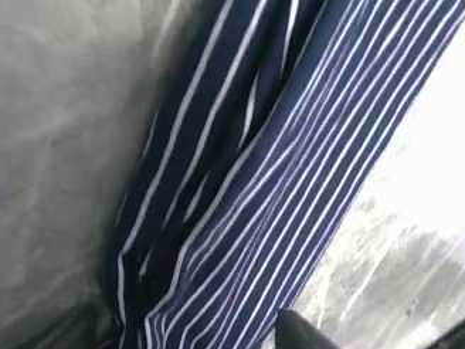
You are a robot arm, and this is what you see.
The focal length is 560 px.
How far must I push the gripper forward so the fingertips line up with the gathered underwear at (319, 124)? 3.7 cm
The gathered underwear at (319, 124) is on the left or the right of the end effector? right
